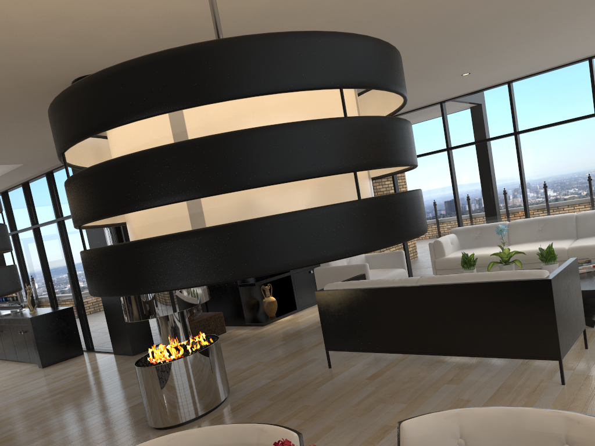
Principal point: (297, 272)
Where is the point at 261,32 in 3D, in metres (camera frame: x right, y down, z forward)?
(-0.25, -1.64, 3.50)

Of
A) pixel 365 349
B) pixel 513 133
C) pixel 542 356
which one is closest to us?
pixel 542 356

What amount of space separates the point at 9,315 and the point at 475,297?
7.16 meters

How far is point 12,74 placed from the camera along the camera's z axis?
344cm

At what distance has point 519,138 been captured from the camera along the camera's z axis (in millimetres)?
7124

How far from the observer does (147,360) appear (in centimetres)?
408

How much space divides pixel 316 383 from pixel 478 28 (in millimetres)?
3326

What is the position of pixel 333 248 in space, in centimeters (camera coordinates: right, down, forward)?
(4, -3, 59)

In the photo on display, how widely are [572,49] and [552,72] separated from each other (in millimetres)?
996

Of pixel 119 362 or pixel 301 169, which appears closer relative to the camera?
pixel 301 169

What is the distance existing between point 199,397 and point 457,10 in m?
3.56

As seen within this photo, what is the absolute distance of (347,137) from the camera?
1.97 ft

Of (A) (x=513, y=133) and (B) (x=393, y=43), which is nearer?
(B) (x=393, y=43)

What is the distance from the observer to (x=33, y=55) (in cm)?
319

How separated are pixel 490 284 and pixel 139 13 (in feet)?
9.43

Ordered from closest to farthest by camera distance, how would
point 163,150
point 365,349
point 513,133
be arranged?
point 163,150, point 365,349, point 513,133

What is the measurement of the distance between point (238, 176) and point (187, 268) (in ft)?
0.39

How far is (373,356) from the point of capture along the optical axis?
4962 millimetres

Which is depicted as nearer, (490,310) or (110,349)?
(490,310)

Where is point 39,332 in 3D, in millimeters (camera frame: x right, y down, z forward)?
(-3620, 846, 7190)

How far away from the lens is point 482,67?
584 centimetres

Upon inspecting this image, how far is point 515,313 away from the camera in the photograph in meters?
3.63

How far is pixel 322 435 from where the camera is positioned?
3.42m
